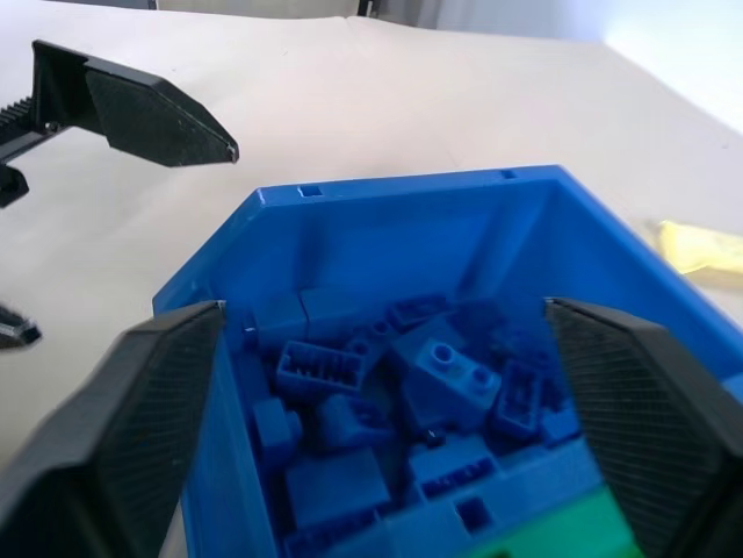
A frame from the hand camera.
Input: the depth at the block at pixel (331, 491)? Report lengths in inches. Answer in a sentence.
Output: In camera coordinates, the block at pixel (331, 491) has a depth of 6.1 inches.
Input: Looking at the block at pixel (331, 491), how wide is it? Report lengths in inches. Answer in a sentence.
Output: Side to side, the width of the block at pixel (331, 491) is about 0.8 inches.
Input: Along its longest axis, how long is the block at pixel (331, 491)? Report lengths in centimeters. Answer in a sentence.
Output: The overall length of the block at pixel (331, 491) works out to 3.3 centimeters.
